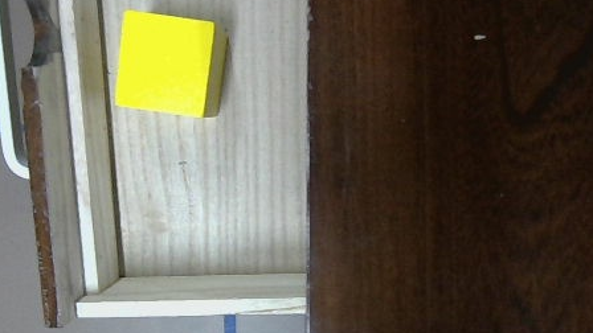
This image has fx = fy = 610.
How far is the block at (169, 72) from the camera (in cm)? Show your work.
Physical span ≈ 4.9 cm
Edge pixels: (165, 112), (176, 17)
Apparent span = √((176 − 165)² + (112 − 17)²) = 96 px
Distance = focal length × physical span / apparent span = 610 × 4.9 / 96 = 31.1 cm
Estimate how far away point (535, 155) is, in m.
0.289
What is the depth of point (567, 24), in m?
0.278
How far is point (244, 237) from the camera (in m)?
0.391
